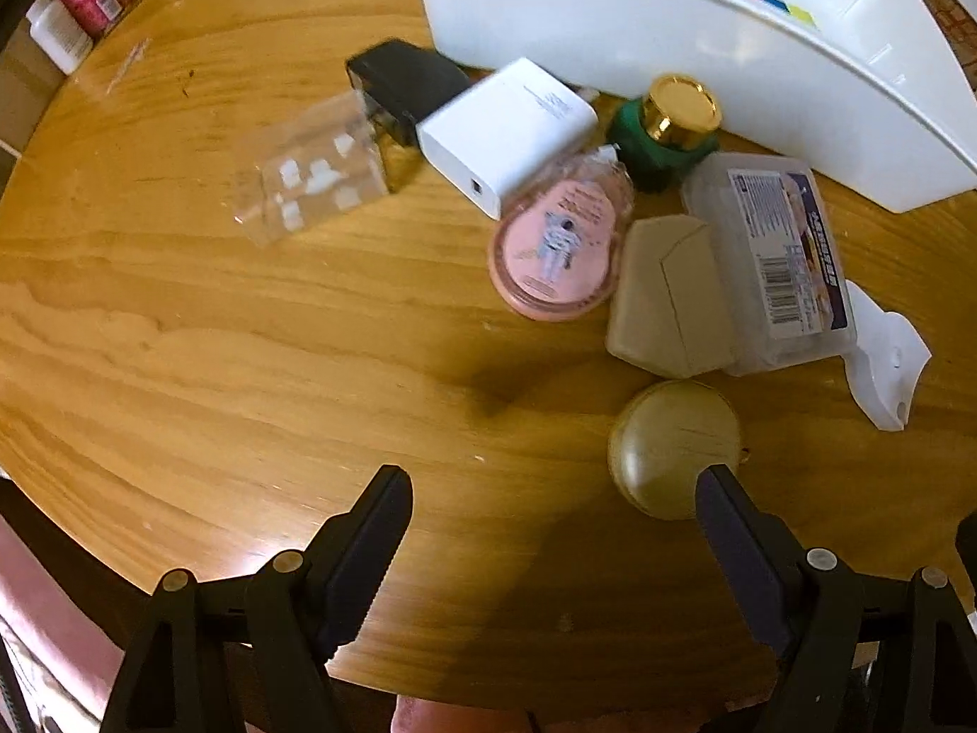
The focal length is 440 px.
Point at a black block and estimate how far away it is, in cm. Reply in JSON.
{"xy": [404, 85], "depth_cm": 14.8}
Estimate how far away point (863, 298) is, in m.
0.174
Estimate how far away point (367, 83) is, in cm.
14.7
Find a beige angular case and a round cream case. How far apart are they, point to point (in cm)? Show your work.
Beige angular case: at (666, 301), depth ≈ 15.2 cm
Round cream case: at (673, 442), depth ≈ 15.5 cm
Gap across the image ≈ 5.2 cm
Depth gap = 15.5 - 15.2 = 0.3 cm
Total distance = √(gap across the image² + depth gap²) = √(5.2² + 0.3²) = 5.2 cm
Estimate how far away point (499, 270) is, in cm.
15.3
